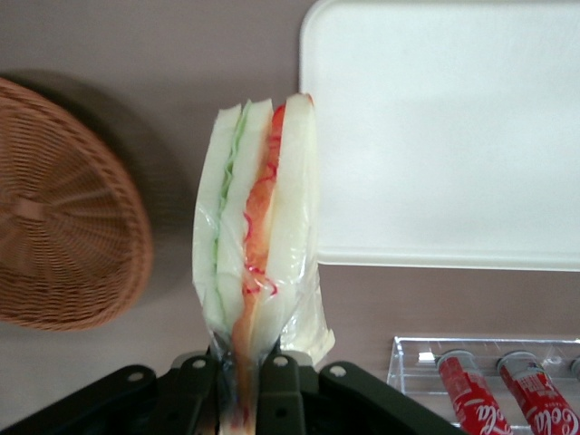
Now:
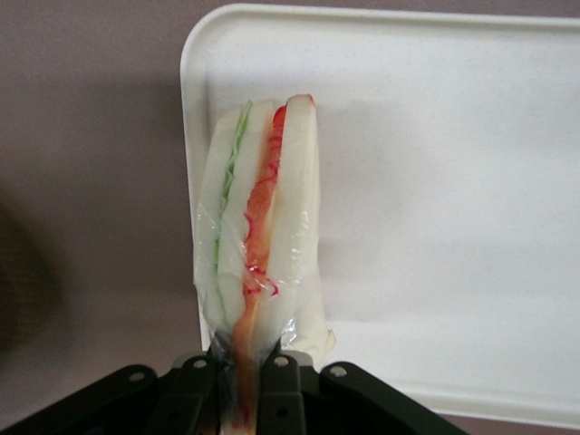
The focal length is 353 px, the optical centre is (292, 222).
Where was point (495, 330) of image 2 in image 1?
[497, 207]
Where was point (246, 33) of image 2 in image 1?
[342, 12]
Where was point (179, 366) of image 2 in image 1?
on the gripper
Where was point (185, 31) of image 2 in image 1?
[301, 11]
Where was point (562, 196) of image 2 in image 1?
[538, 108]
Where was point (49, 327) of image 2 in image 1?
[182, 232]
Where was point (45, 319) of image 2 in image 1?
[180, 226]
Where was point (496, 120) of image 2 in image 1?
[496, 60]
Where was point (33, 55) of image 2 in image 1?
[198, 33]
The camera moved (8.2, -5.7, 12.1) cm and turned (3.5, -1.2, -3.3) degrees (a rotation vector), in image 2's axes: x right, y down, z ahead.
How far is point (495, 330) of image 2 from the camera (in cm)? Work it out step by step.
Same point in image 1: (497, 207)
Lens distortion: small
Corrected for the turn = (497, 207) rotated by (-3.5, 1.2, 3.3) degrees = (507, 241)
Disparity in y = 241 - 330 = -89 px
Pixels from centre = 241 - 222 = 19 px
Depth = (focal length × move down - pixels from centre × move ahead) / disparity = (353 × (-5.7) - 19 × 12.1) / (-89) = (-2012.1 - 229.9) / (-89) = -2242 / (-89) = 25.2 cm
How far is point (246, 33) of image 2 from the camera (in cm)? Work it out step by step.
Same point in image 1: (342, 12)
Lens distortion: small
Corrected for the turn = (342, 12) rotated by (-3.5, 1.2, 3.3) degrees = (359, 43)
Disparity in x = 359 - 246 = 113 px
Pixels from centre = 359 - 292 = 67 px
Depth = (focal length × move right - pixels from centre × move ahead) / disparity = (353 × 8.2 - 67 × 12.1) / 113 = (2894.6 - 810.7) / 113 = 2083.9 / 113 = 18.4 cm
